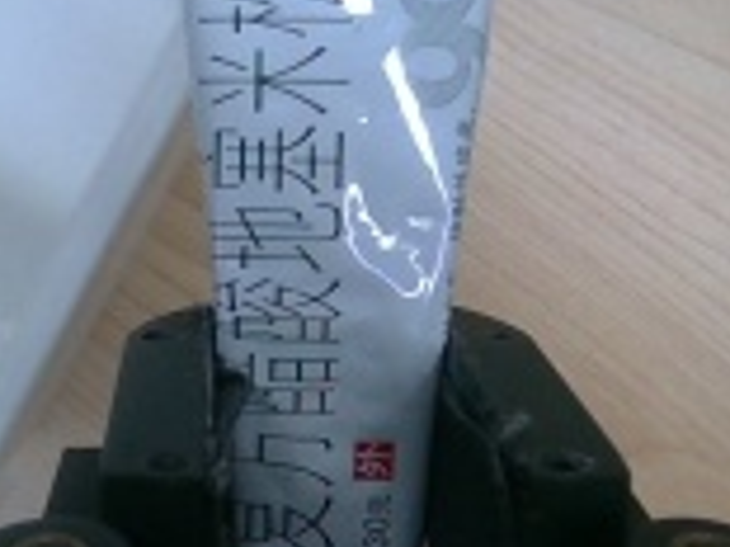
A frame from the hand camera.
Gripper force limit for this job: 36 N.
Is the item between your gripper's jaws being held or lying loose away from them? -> It is positioned between the two jaws and appears to be held.
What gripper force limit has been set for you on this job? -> 36 N
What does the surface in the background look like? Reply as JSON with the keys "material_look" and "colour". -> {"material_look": "wood grain", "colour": "light brown"}
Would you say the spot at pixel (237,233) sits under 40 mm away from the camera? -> no
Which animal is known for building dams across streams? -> The beaver
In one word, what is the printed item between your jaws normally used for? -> Medication
